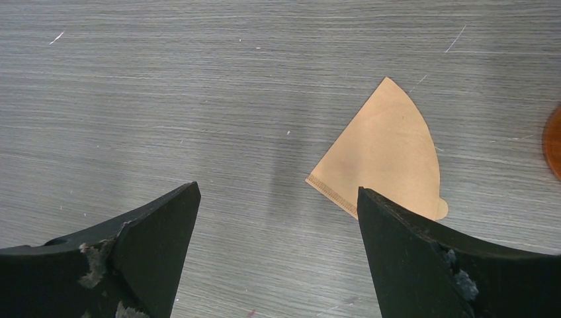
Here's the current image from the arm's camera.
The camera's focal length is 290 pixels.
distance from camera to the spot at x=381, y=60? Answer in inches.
10.2 in
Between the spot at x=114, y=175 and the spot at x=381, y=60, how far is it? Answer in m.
0.302 m
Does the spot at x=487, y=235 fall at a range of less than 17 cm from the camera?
no
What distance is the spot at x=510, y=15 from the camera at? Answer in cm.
23.7 cm
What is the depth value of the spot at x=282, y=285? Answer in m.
0.269 m
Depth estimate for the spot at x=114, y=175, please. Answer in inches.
12.4 in
